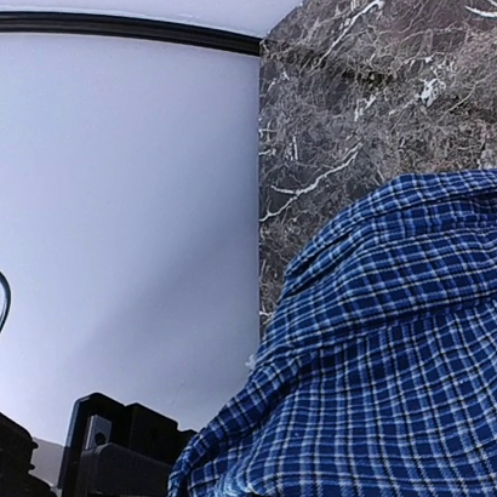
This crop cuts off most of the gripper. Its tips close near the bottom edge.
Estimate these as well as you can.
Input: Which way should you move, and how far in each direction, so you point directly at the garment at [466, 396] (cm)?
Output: right 4.6 / up 1.3
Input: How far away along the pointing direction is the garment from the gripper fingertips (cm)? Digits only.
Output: 1.8
